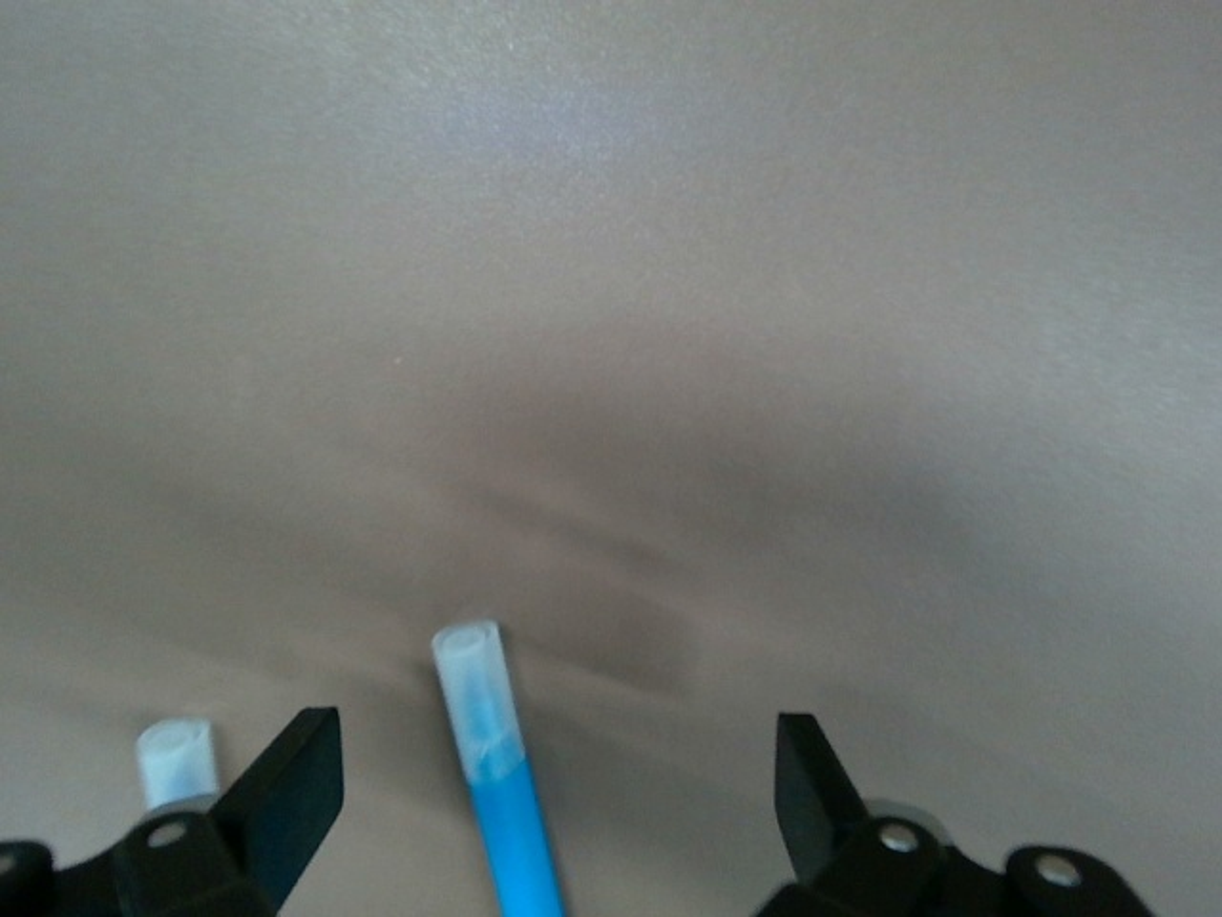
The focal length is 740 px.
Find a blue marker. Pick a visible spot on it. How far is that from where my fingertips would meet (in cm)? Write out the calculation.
Where the fingertips would meet: pixel (566, 730), depth ~ 16.4 cm
Blue marker: pixel (468, 650), depth ~ 17.3 cm
Forward = object depth - fingertip depth = 17.3 - 16.4 = 0.9 cm
Right of the fingertips ~ -2.3 cm
Down from the fingertips ~ -1.6 cm
Distance = sqrt(forward**2 + right**2 + down**2) = sqrt(0.9**2 + (-2.3)**2 + (-1.6)**2) = 2.9 cm
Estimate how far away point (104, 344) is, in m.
0.161
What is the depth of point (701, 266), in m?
0.152
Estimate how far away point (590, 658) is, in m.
0.178
